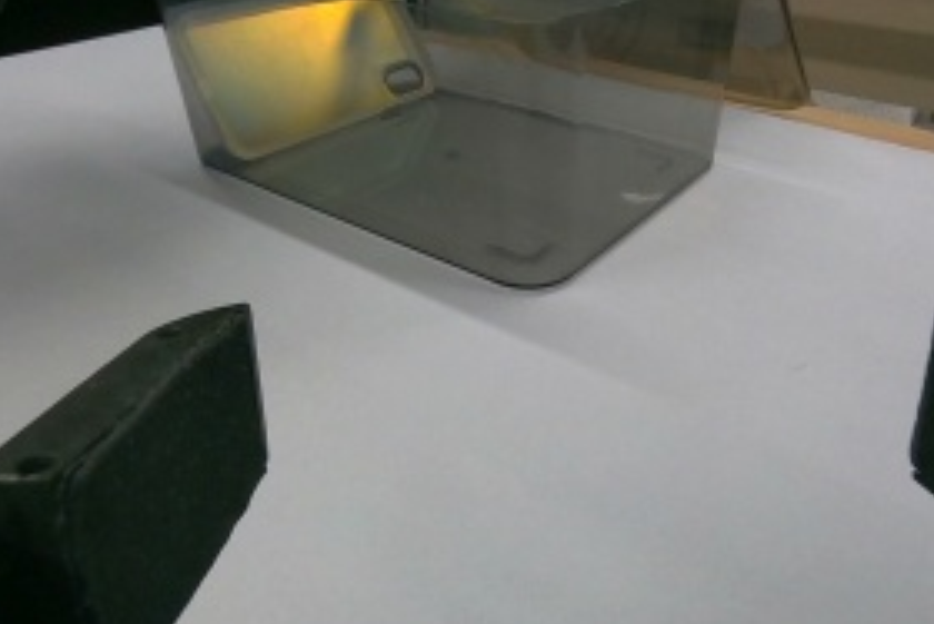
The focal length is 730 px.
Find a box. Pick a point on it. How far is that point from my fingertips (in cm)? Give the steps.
Where the fingertips would meet: at (582, 342), depth ≈ 11.2 cm
Box: at (451, 78), depth ≈ 24.1 cm
Ahead = object depth - fingertip depth = 24.1 - 11.2 = 12.9 cm
Right of the fingertips ≈ -3.3 cm
Down from the fingertips ≈ -7.8 cm
Total distance = √(ahead² + right² + down²) = √(12.9² + (-3.3)² + (-7.8)²) = 15.4 cm
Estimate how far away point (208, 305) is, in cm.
26.4
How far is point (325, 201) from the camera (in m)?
0.32
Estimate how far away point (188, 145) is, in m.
0.39
